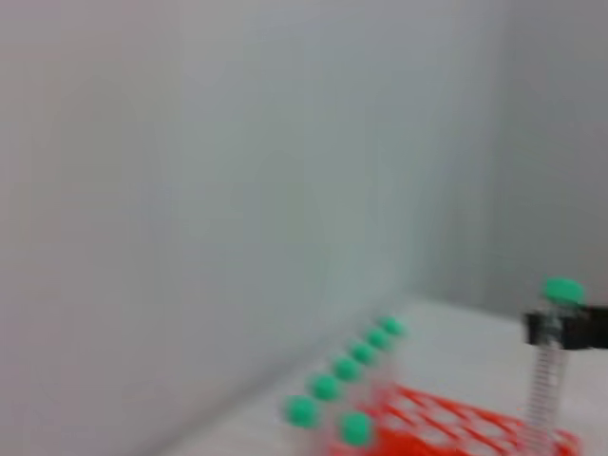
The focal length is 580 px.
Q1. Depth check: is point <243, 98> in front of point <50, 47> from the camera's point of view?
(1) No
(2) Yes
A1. 1

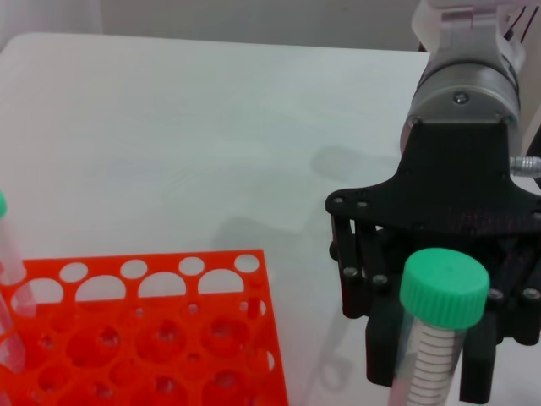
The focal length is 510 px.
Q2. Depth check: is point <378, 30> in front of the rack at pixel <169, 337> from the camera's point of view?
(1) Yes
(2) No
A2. 2

